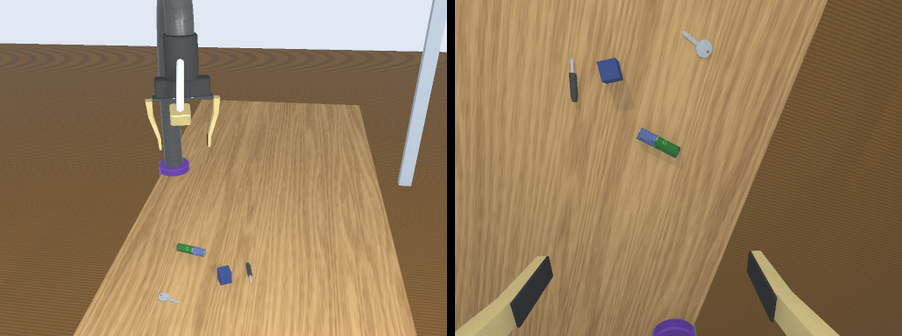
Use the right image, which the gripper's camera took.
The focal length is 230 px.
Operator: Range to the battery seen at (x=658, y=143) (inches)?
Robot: about 13.0 in
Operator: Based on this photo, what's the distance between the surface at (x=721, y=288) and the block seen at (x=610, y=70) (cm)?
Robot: about 135.1 cm
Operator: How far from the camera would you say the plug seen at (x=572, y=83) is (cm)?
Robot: about 30.8 cm
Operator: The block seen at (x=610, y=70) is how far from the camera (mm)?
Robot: about 291 mm
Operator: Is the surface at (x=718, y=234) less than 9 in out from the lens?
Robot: no
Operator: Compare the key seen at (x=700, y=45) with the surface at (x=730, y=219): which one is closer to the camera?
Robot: the key seen at (x=700, y=45)
